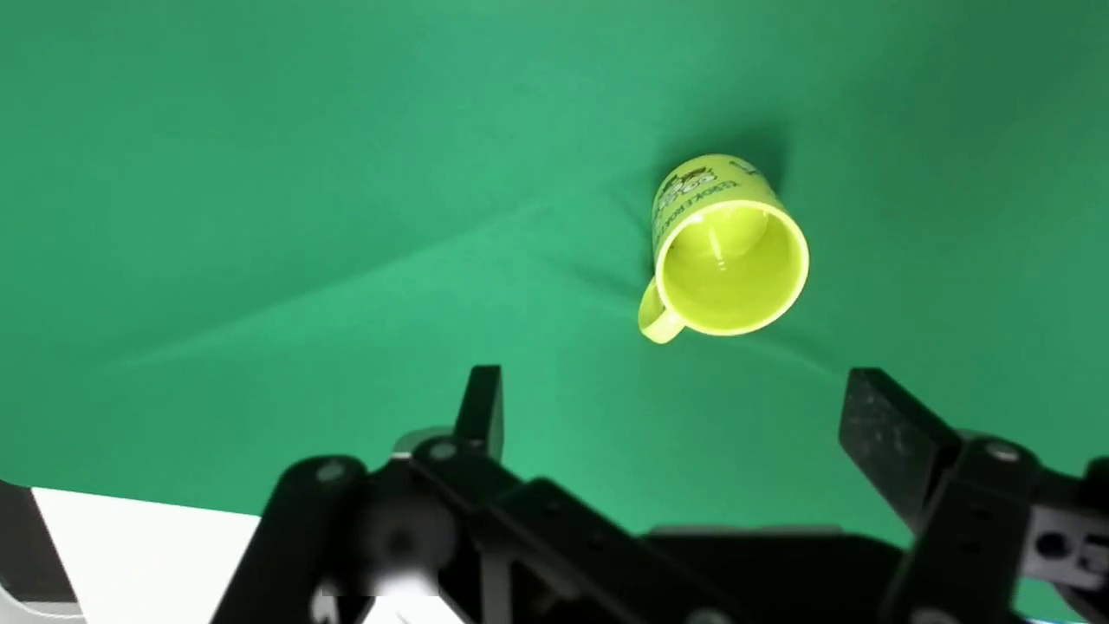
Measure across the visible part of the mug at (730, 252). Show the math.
Actual size ≈ 8.8 cm
Edges: (652, 243), (809, 263)
Size in the image = √((809 − 652)² + (263 − 243)²) = 158 px
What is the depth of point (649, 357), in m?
0.514
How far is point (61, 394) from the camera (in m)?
0.586
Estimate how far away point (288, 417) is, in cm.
57.7
